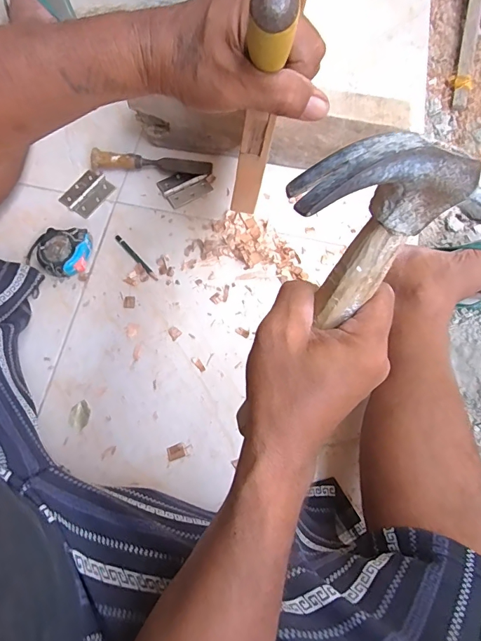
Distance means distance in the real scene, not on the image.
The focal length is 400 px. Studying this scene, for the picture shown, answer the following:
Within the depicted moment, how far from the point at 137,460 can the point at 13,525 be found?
23.4 cm

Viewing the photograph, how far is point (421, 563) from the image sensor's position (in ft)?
1.11

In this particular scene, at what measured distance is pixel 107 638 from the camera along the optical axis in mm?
328

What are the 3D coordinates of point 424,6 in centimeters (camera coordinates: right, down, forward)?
(39.6, -67.5, 87.1)

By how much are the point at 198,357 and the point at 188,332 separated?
0.04 metres

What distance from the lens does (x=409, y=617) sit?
0.31 metres

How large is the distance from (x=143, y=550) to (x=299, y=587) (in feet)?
0.46

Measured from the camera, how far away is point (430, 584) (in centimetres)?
32.1

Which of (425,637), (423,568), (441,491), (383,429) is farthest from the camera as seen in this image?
(383,429)

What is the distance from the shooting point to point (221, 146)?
0.68 m

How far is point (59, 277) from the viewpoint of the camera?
609 mm

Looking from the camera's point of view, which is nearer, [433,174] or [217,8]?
[433,174]

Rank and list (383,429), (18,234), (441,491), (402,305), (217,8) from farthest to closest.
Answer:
(18,234)
(402,305)
(383,429)
(441,491)
(217,8)

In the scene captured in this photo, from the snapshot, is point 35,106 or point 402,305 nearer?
point 35,106

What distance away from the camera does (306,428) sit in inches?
9.66

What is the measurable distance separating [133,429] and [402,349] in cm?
36.5

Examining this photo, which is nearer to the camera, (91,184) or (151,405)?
(151,405)

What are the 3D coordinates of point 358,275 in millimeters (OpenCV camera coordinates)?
(69, -26, 238)

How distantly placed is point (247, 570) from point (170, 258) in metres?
0.47

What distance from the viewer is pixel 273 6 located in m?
0.18

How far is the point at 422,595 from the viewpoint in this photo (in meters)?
0.32

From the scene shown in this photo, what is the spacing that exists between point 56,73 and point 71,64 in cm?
1.1

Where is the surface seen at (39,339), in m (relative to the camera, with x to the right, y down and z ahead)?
(-0.290, 0.028, 0.583)
